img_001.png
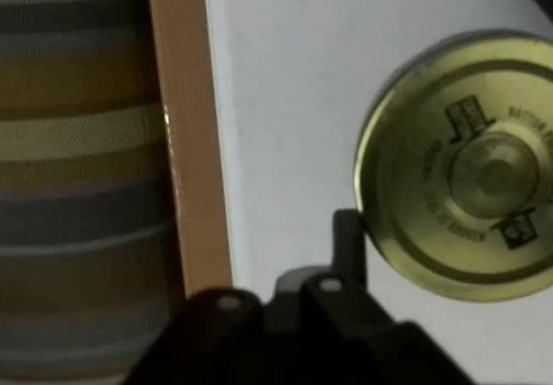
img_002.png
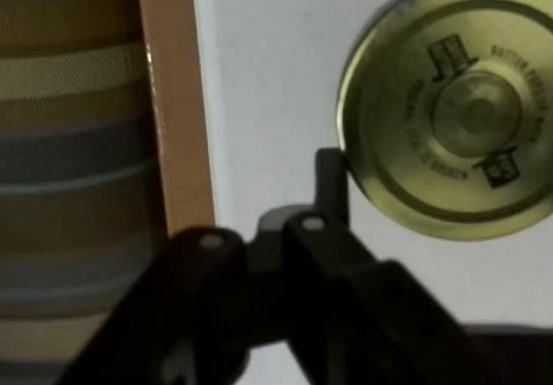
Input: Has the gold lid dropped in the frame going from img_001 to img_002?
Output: no
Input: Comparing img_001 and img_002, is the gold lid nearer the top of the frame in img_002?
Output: yes
